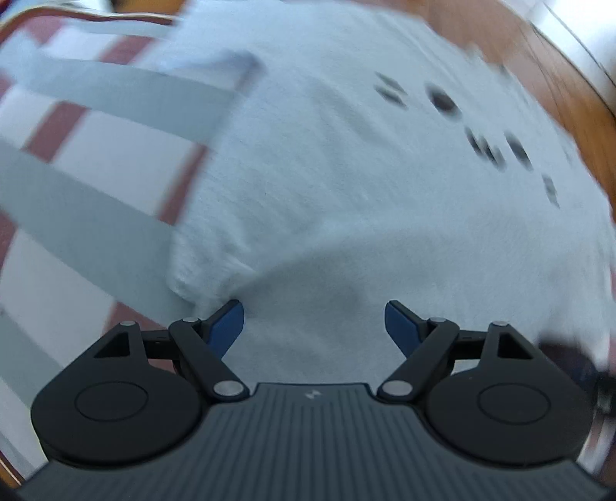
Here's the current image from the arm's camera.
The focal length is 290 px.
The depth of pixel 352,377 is 5.8 inches.
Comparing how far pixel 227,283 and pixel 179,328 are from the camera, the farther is pixel 227,283.
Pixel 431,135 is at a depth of 8.2 inches.
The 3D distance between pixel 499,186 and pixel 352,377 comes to 8.0 inches.
